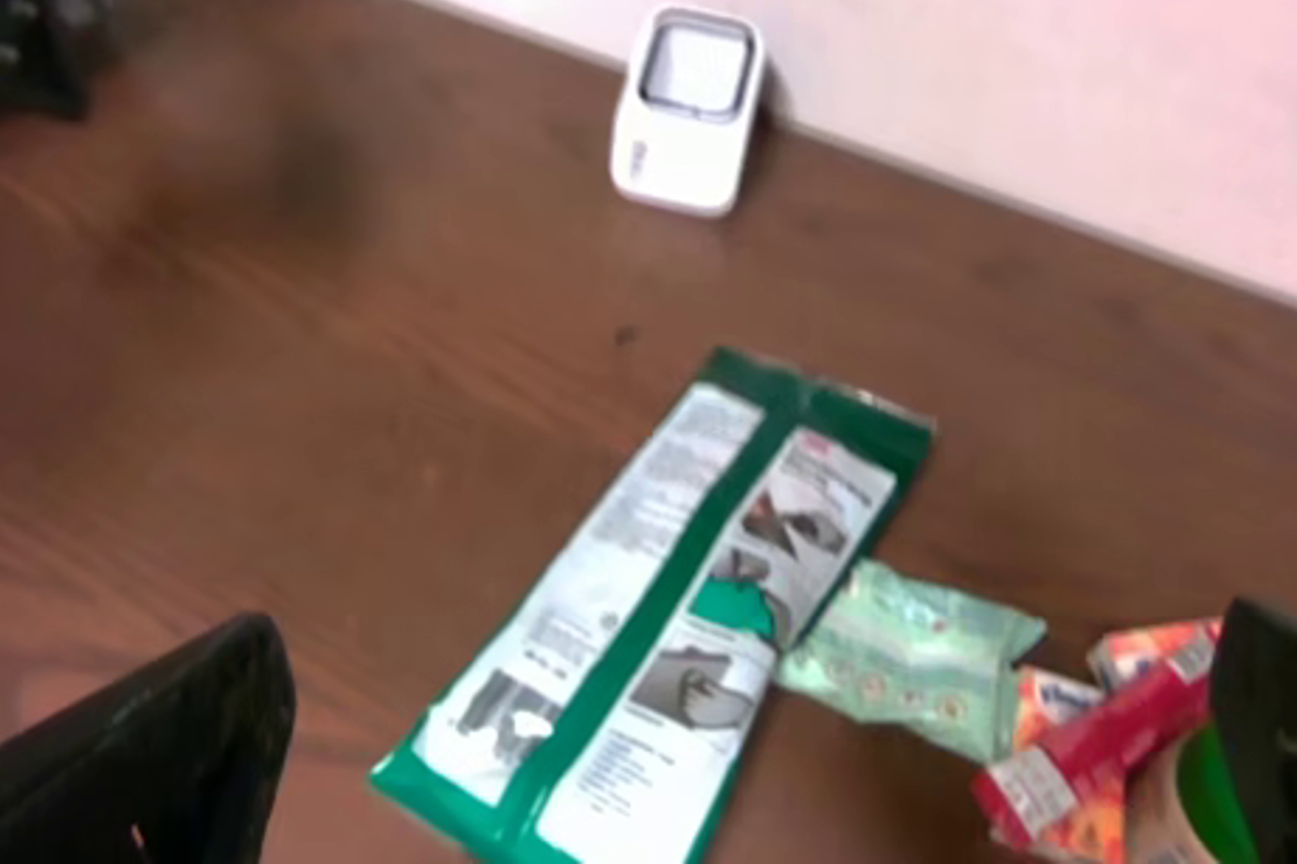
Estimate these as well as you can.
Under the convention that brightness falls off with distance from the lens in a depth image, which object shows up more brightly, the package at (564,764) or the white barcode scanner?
the package
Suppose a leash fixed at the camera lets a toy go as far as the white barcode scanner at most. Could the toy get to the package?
yes
